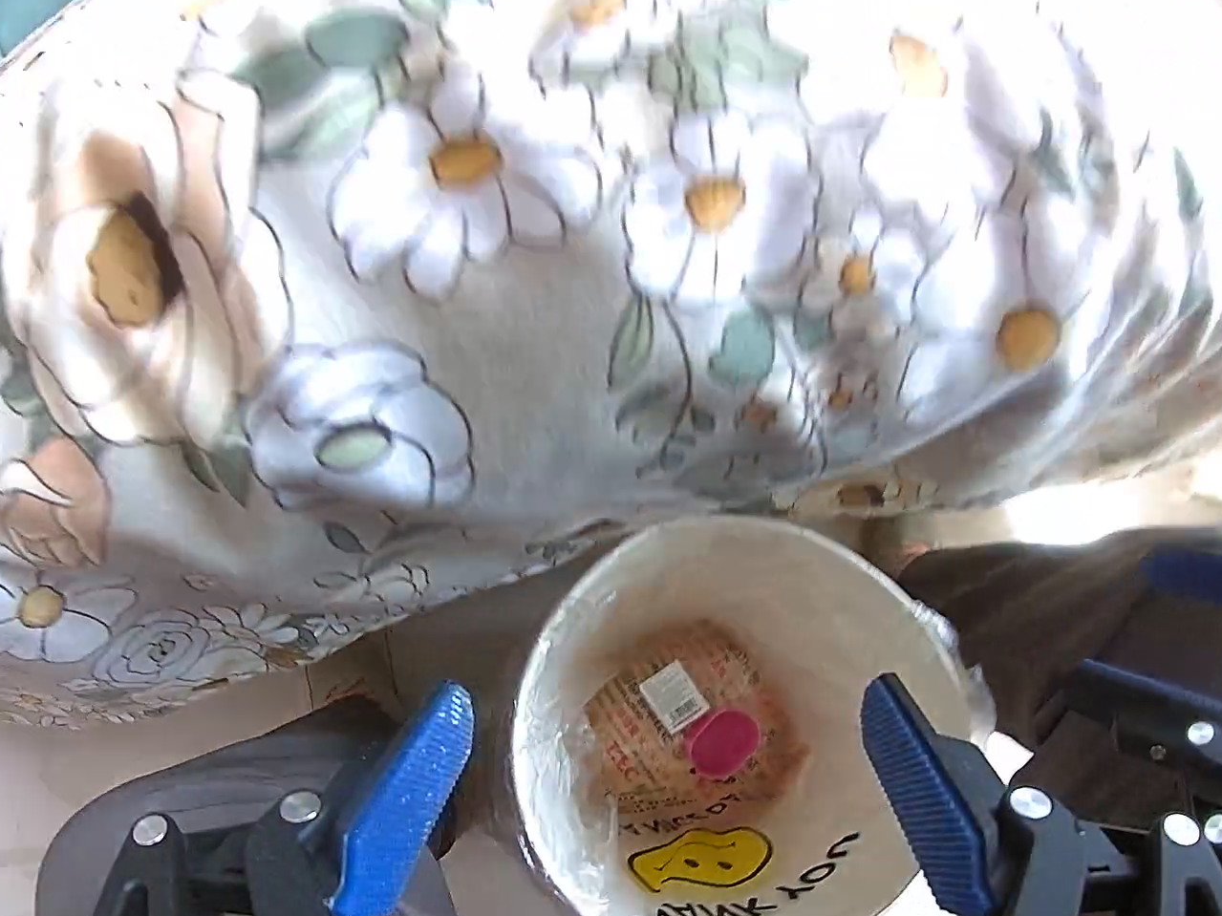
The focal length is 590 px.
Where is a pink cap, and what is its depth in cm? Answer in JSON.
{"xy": [723, 745], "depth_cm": 48.7}
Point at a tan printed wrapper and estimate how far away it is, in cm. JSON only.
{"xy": [666, 712], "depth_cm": 48.3}
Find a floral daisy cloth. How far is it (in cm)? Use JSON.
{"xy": [570, 234], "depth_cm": 9.6}
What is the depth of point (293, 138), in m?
0.073
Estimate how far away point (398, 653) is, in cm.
51.9
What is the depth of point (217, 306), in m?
0.081
